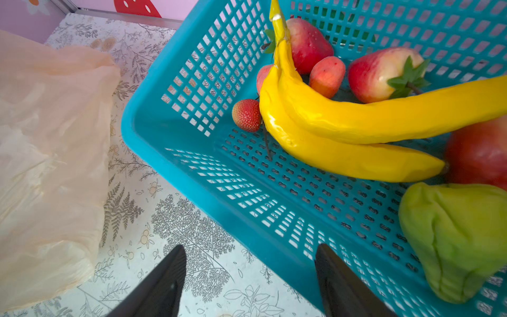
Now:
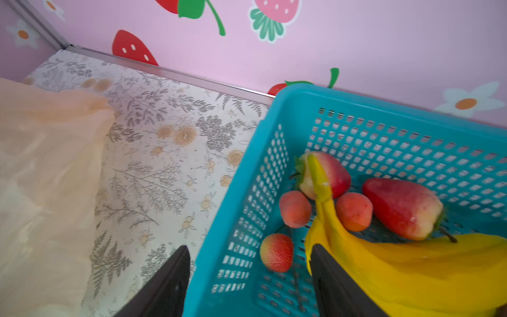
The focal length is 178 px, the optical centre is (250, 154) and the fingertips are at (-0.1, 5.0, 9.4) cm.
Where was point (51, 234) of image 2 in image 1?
[62, 181]
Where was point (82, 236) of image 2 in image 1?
[93, 185]
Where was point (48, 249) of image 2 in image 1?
[59, 193]
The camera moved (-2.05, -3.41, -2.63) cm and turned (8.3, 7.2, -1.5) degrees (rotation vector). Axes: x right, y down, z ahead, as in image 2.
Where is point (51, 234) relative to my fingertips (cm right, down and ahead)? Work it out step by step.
Match in image 1: (62, 181)
Lens distortion: small
Corrected for the turn = (62, 181) rotated by (-8.3, -7.2, 1.5) degrees = (-2, 209)
Parallax in x = -2 - 51 = -53 px
Pixels from centre = -2 - 250 = -252 px
Depth = (focal length * move right - pixels from centre * move ahead) / parallax = (178 * (-2.05) - (-252) * (-2.63)) / (-53) = (-364.9 - 662.76) / (-53) = -1027.66 / (-53) = 19.4 cm
Right of the camera ≈ -21.9 cm
Down from the camera ≈ 8.3 cm
From the fingertips = (right, down, depth) - fingertips = (-21.9, 8.3, 19.4) - (-0.1, 5.0, 9.4) = (-21.8, 3.3, 10.0) cm
Between the fingers? no
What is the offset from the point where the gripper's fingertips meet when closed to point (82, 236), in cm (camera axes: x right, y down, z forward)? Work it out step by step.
Match in image 1: (93, 185)
Lens distortion: small
Corrected for the turn = (93, 185) rotated by (-8.3, -7.2, 1.5) degrees = (39, 214)
Parallax in x = 39 - 82 = -43 px
Pixels from centre = 39 - 250 = -211 px
Depth = (focal length * move right - pixels from centre * move ahead) / parallax = (178 * (-2.05) - (-211) * (-2.63)) / (-43) = (-364.9 - 554.93) / (-43) = -919.83 / (-43) = 21.4 cm
Right of the camera ≈ -20.3 cm
Down from the camera ≈ 9.3 cm
From the fingertips = (right, down, depth) - fingertips = (-20.3, 9.3, 21.4) - (-0.1, 5.0, 9.4) = (-20.2, 4.3, 12.0) cm
Between the fingers? no
